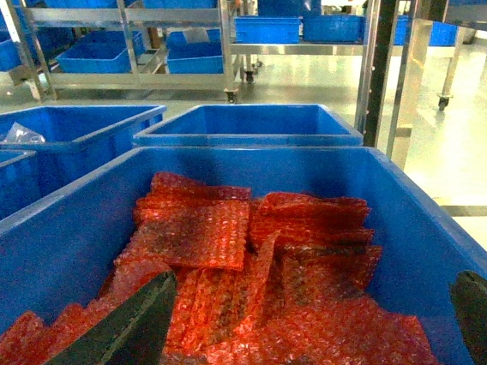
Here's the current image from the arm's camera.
Locate any crumpled bubble-wrap sheets with one point.
<257, 282>
